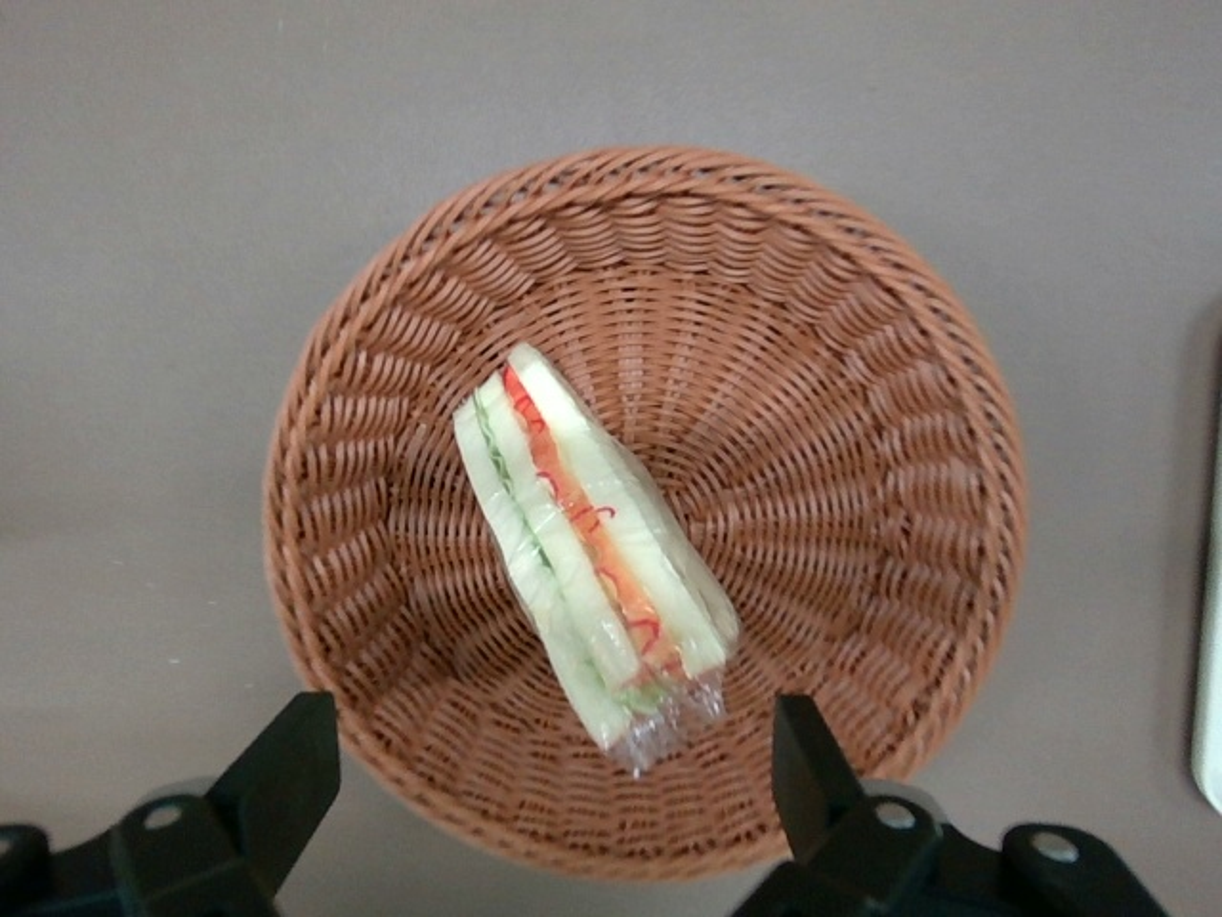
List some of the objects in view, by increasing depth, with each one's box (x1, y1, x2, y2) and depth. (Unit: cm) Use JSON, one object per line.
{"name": "wrapped sandwich", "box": [453, 344, 739, 776], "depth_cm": 22.0}
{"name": "brown wicker basket", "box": [265, 147, 1023, 879], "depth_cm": 31.7}

